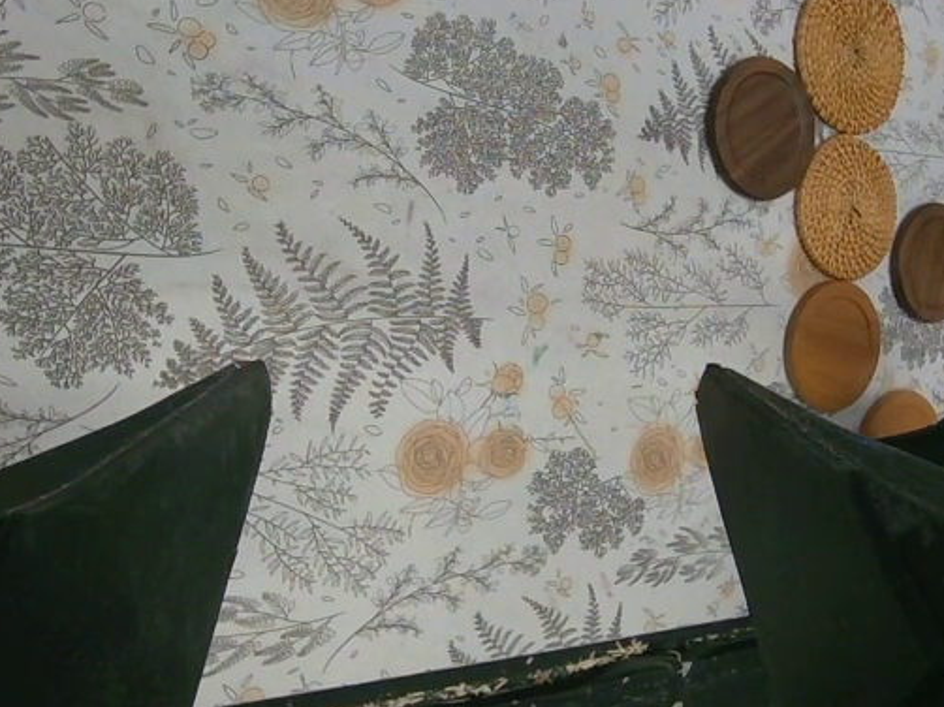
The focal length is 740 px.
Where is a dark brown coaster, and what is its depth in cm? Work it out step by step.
Position in the image: (933, 252)
Edges: (931, 204), (931, 320)
Span in the image = 320 − 204 = 116 px
Actual span ≈ 8.7 cm
Distance from the camera = focal length × actual span ÷ span in the image = 740 × 8.7 ÷ 116 = 55.5 cm
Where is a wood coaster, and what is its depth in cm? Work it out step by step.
Position in the image: (762, 121)
Edges: (756, 198), (769, 59)
Span in the image = √((769 − 756)² + (198 − 59)²) = 140 px
Actual span ≈ 8.8 cm
Distance from the camera = focal length × actual span ÷ span in the image = 740 × 8.8 ÷ 140 = 46.5 cm
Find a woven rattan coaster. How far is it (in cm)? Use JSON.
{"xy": [850, 32], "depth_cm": 49.7}
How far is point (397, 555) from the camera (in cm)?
37.2
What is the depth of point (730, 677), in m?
0.486
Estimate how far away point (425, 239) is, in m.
0.371
